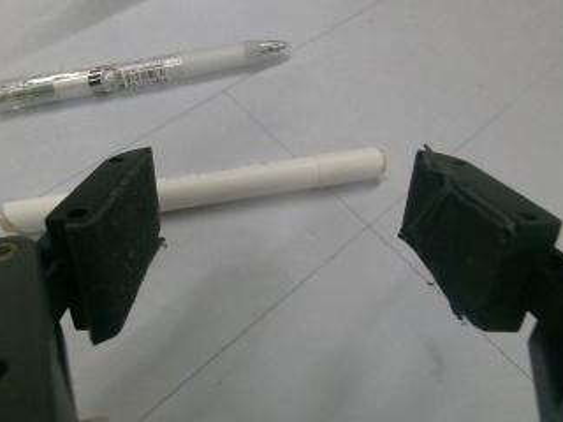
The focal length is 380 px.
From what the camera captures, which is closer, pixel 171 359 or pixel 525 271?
pixel 525 271

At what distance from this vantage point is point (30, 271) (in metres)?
0.07

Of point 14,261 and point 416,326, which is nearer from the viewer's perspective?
point 14,261

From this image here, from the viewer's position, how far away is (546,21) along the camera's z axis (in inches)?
8.61

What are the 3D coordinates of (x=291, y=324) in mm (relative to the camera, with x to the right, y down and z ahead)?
(3, 39, 132)

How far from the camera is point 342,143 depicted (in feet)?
0.56

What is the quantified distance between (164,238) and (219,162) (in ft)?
0.13

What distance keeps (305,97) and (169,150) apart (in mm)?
68

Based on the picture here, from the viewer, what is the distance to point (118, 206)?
81mm

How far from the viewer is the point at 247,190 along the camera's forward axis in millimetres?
151

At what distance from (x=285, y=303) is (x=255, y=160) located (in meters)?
0.06

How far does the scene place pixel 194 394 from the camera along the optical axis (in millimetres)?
118

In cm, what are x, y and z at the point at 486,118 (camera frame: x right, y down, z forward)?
(9.5, -4.3, 18.3)

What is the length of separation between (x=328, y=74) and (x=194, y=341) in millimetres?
138

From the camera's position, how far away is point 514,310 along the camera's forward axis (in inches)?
3.23

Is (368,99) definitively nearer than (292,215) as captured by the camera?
No

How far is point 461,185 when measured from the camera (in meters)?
0.09
